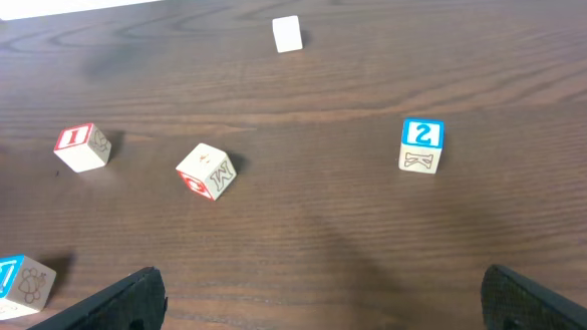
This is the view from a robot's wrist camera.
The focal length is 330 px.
(1) Which horizontal direction in the camera image points from the block near (83,146) toward the plain pale cube near (286,29): right or left?
Solution: Right.
(2) Which side edge of the image is the block near (83,146) not nearer to than the plain pale cube near (286,29), left or right?
Solution: Right.
(3) If your eyes travel up the frame, which of the plain pale cube near (286,29) or the block near (83,146) is the final one they meet?
Solution: The plain pale cube.
